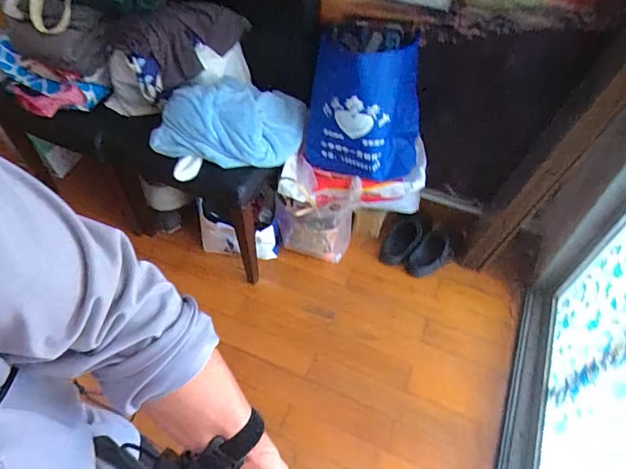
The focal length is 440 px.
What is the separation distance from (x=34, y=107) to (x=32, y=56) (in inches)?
6.87

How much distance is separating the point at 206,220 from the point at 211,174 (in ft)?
0.873

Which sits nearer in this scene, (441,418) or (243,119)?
(243,119)

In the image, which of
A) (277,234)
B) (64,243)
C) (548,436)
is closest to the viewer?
(64,243)

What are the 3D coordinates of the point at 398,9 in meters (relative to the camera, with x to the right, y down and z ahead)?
(0.242, -0.635, 1.228)

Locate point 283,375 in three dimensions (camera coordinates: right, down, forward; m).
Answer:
(-0.094, 0.445, 1.374)

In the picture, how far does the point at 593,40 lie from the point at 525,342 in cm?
94.1

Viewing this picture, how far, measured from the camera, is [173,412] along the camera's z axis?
37.8 centimetres

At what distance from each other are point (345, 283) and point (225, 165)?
0.620 m

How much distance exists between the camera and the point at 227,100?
115.1cm

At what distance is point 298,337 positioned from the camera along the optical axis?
1.456m

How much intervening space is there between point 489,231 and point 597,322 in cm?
48.6

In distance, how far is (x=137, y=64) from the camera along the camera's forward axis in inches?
48.00

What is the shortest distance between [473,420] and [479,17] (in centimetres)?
116.9

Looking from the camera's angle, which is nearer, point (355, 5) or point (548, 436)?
point (548, 436)

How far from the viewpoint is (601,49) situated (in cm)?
122.3

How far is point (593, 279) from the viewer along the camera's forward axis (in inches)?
48.94

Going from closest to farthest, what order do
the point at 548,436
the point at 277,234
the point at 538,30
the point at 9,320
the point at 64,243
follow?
the point at 9,320
the point at 64,243
the point at 548,436
the point at 538,30
the point at 277,234

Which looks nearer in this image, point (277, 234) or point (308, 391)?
point (308, 391)

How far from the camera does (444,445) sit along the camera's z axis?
1258 mm

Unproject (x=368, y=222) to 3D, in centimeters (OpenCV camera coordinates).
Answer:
(20.4, -4.3, 159.8)

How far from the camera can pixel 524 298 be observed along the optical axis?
154.1 centimetres

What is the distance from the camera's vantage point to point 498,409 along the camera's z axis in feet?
4.315
